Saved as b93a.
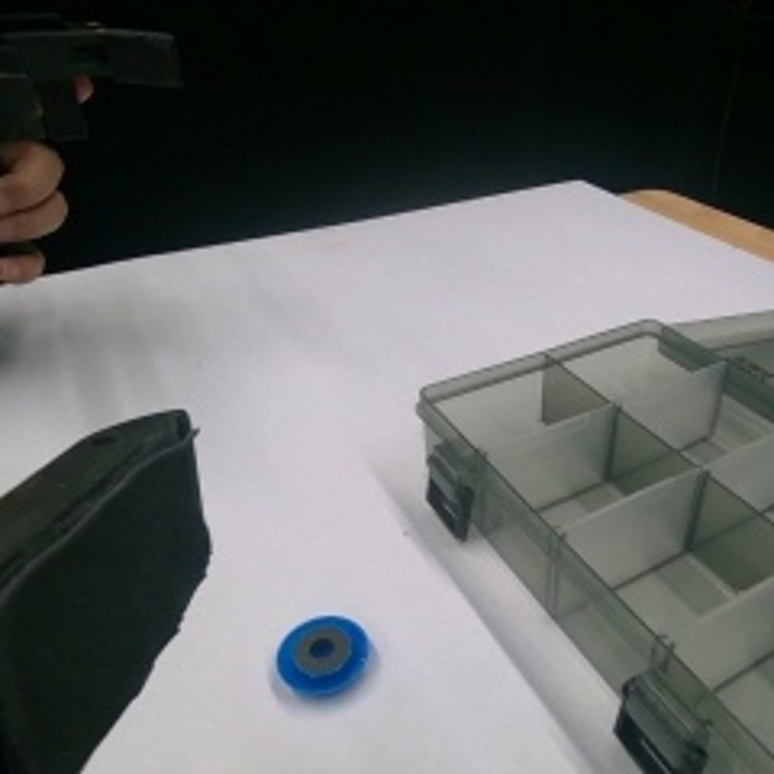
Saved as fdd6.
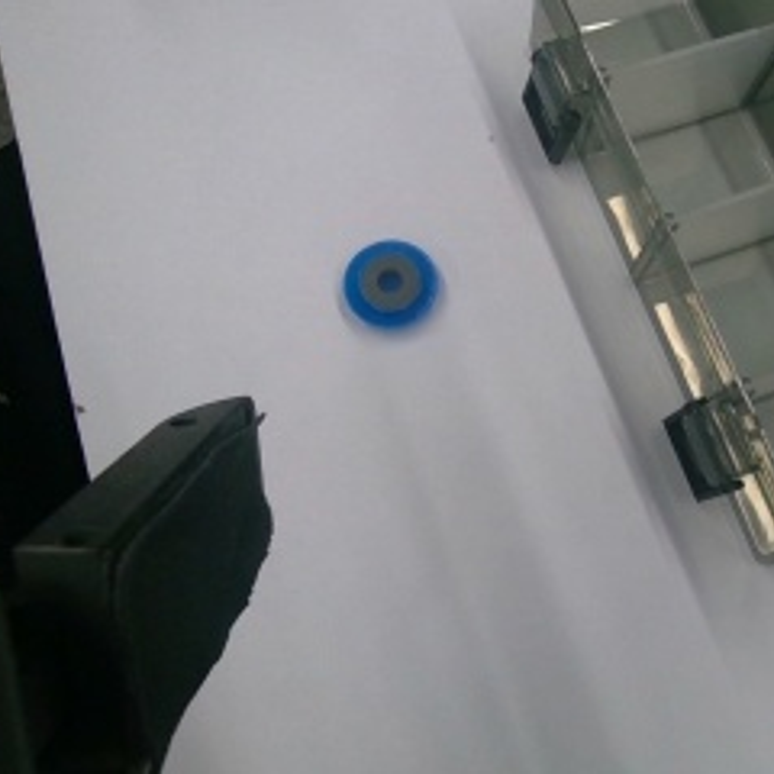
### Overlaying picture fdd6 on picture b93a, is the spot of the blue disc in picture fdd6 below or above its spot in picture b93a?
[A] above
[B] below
[A] above

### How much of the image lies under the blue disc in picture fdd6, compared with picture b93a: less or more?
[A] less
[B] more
[B] more

